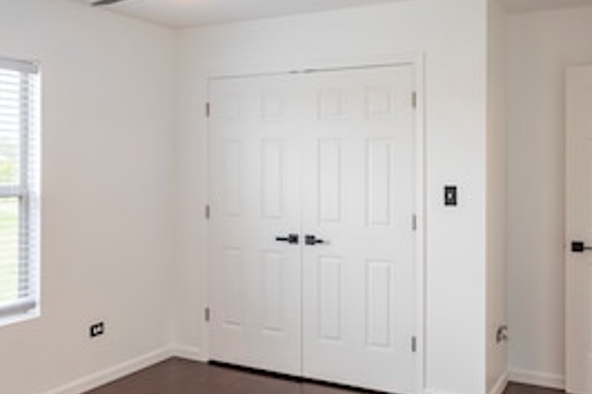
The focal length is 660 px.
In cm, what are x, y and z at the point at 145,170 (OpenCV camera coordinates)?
(-109, -20, 473)

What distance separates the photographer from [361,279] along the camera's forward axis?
4.38 meters

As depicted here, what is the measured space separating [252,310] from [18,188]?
1835mm

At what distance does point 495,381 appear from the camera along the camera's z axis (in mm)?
4223

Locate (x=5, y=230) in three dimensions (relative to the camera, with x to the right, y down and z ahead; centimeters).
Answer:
(-169, 19, 379)

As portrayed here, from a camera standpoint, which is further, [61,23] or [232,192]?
[232,192]

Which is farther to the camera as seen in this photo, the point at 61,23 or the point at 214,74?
the point at 214,74

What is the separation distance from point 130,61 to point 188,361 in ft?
7.35

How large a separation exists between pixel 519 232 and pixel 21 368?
128 inches

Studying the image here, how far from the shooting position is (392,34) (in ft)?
13.6

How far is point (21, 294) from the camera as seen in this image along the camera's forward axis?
3.89 meters

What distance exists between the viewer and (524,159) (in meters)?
4.45

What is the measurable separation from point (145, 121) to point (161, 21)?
28.6 inches

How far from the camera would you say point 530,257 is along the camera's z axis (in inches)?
175

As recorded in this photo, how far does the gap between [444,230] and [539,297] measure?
91 centimetres

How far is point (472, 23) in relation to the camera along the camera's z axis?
3.91m

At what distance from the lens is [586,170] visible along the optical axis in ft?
13.8

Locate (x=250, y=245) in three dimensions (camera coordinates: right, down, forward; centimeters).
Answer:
(-34, 35, 476)

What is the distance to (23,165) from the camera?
12.7 feet

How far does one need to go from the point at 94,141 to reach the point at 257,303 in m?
1.61

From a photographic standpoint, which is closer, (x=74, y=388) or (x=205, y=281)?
(x=74, y=388)
